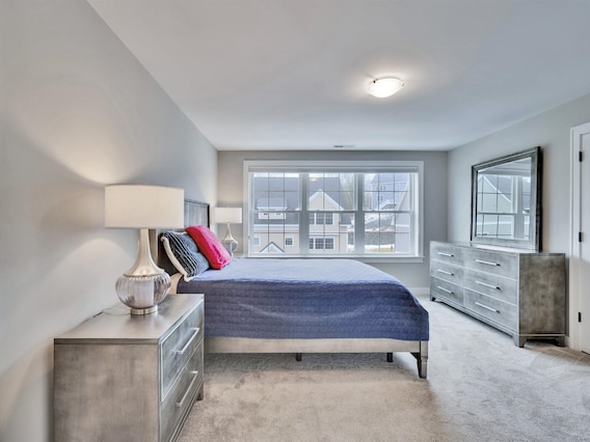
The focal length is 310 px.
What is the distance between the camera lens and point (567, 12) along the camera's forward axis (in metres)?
1.73

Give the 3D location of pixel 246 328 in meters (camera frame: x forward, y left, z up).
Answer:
(2.37, 0.37, -0.82)

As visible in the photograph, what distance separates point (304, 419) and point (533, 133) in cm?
371

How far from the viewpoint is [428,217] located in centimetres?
517

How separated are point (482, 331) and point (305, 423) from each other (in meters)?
2.54

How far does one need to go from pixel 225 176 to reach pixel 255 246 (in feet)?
4.01

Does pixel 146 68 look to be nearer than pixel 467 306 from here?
Yes

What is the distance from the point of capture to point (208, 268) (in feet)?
9.30

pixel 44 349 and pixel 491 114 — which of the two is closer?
pixel 44 349

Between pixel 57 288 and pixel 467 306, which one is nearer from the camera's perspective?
pixel 57 288

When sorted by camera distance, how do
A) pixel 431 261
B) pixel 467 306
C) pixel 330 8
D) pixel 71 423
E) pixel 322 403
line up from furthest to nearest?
1. pixel 431 261
2. pixel 467 306
3. pixel 322 403
4. pixel 330 8
5. pixel 71 423

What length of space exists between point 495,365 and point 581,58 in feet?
7.78

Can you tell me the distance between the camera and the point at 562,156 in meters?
3.19

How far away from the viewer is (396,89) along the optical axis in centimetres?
254

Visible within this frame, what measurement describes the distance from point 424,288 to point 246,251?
2903mm

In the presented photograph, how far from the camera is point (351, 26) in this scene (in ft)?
5.85

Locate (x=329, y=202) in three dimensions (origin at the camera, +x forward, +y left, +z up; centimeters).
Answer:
(517, -56, 30)

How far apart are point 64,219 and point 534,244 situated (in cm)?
417

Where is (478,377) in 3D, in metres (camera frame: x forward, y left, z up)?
(2.44, -1.39, -1.19)

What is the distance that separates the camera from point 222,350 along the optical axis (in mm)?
2374

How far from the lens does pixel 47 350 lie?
1294 millimetres

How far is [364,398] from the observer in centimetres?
211

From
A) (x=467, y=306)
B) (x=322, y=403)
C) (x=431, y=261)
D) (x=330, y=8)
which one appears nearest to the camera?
(x=330, y=8)
